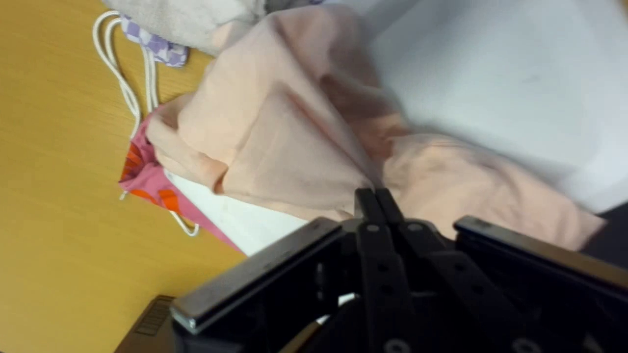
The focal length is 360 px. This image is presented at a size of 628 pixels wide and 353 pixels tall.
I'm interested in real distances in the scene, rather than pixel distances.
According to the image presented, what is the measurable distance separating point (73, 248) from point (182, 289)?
20.9 centimetres

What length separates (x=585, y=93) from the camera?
0.838 ft

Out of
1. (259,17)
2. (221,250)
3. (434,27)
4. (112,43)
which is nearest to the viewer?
(434,27)

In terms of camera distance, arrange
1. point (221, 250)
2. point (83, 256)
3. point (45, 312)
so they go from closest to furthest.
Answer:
point (221, 250)
point (83, 256)
point (45, 312)

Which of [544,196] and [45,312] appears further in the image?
[45,312]

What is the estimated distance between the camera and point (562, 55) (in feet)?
0.82

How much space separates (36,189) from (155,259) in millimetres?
225

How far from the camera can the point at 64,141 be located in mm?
545

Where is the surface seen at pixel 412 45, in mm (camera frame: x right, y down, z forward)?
(73, -96, 265)

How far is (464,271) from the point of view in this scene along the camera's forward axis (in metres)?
0.10

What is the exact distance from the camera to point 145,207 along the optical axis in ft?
1.90

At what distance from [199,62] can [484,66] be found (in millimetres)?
337

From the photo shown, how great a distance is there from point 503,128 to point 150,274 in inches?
24.25

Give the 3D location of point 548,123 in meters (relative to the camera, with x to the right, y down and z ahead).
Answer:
(0.176, -0.040, 0.270)

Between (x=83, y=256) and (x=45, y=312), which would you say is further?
(x=45, y=312)

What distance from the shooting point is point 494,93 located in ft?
0.88

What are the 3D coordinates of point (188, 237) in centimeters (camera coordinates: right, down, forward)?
(-20.5, 10.1, 59.4)

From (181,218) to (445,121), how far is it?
0.44 meters

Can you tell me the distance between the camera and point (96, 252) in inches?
25.43

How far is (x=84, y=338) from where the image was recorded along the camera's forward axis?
30.44 inches

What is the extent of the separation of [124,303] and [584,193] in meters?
0.75

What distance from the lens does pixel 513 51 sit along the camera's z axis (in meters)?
0.26
